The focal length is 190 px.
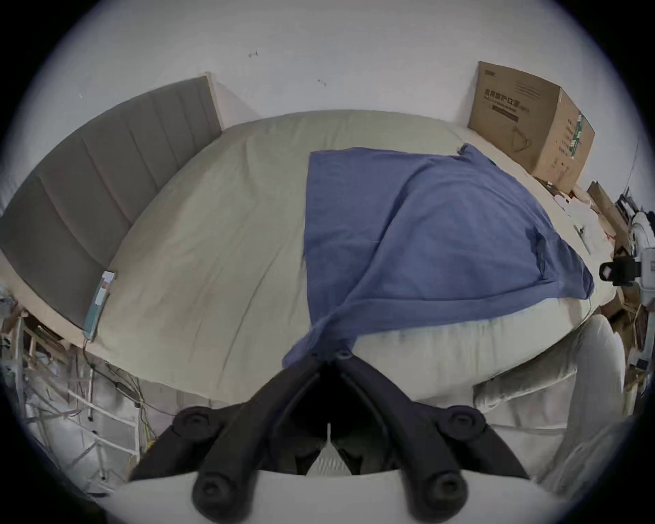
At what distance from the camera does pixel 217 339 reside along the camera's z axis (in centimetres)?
18.1

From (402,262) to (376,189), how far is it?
0.164 metres

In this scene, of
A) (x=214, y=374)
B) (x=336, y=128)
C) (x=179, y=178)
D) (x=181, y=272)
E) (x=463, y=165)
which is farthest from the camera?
(x=336, y=128)

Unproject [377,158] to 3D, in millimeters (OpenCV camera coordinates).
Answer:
(113, -235, 389)

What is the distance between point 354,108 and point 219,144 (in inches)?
28.13

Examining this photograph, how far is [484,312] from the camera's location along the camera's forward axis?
175 mm

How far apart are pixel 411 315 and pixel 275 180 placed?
34.4 centimetres

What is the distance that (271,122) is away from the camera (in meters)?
0.732

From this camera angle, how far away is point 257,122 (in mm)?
782

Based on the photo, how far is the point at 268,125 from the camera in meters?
0.693

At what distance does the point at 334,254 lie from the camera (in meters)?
0.241

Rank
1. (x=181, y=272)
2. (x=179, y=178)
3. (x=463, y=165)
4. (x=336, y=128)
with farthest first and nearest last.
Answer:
(x=336, y=128)
(x=179, y=178)
(x=463, y=165)
(x=181, y=272)

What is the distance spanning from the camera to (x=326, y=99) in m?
0.788

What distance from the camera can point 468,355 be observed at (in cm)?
15.4

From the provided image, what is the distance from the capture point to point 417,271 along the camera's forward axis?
0.700 ft

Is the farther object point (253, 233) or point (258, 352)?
point (253, 233)

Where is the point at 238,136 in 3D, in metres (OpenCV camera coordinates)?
(-0.368, -0.520, 0.638)

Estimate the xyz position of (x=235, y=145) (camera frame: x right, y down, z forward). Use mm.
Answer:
(-328, -421, 562)

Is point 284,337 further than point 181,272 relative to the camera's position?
No

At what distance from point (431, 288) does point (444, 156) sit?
0.430 meters

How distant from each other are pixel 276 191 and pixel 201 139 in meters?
0.704

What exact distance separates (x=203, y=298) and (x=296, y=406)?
0.210 metres
